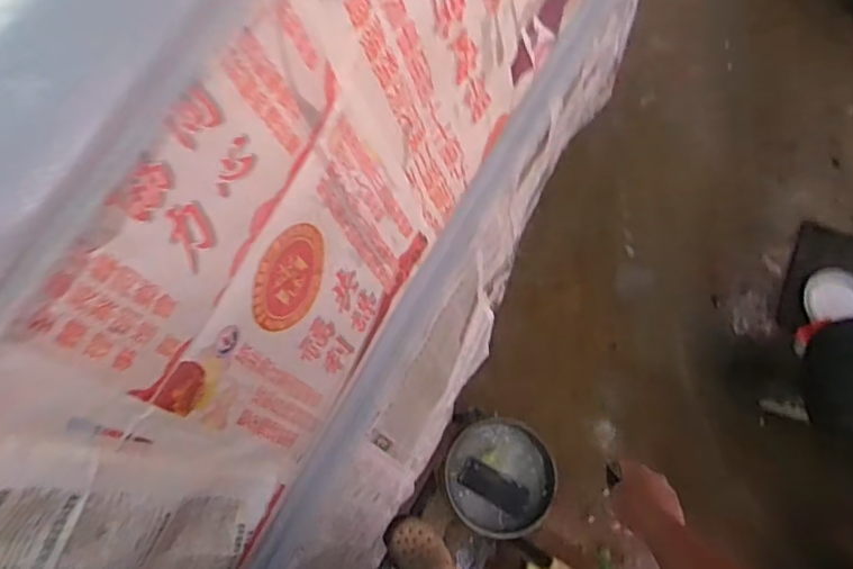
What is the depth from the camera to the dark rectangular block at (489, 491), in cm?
131.1
